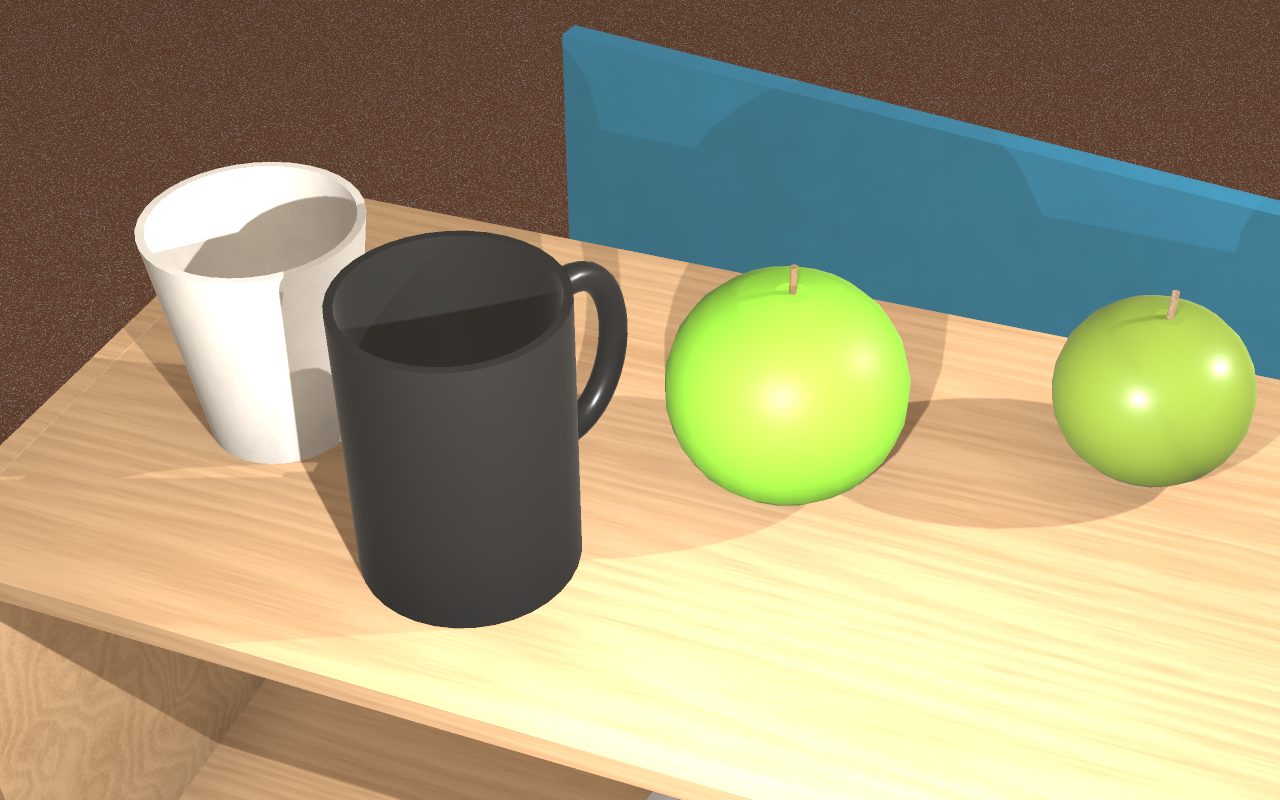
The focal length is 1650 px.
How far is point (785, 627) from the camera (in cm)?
52.6
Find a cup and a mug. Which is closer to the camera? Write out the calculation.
Cup: pixel (258, 320), depth ~ 54.0 cm
Mug: pixel (471, 434), depth ~ 47.8 cm
Comparison: 47.8 < 54.0
Closer to the camera: mug
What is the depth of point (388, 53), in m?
3.664
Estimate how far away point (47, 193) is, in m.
3.198
